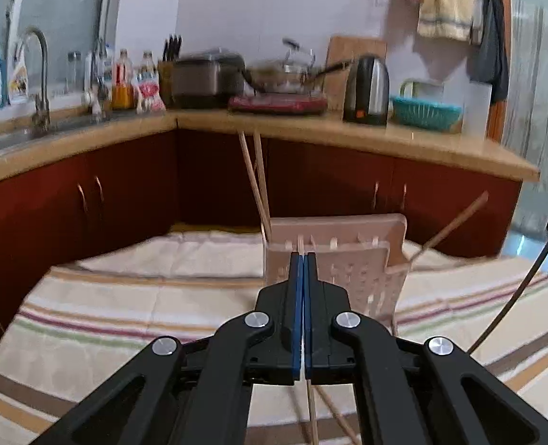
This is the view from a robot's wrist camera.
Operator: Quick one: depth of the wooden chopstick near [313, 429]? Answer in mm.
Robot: 242 millimetres
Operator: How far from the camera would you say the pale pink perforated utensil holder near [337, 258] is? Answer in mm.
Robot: 309 millimetres
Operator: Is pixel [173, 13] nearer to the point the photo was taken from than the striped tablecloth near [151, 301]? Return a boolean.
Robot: False
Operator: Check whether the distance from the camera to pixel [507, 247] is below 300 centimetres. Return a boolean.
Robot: True
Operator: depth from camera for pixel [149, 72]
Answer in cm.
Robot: 108.8 centimetres
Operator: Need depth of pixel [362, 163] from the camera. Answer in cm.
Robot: 73.7 centimetres
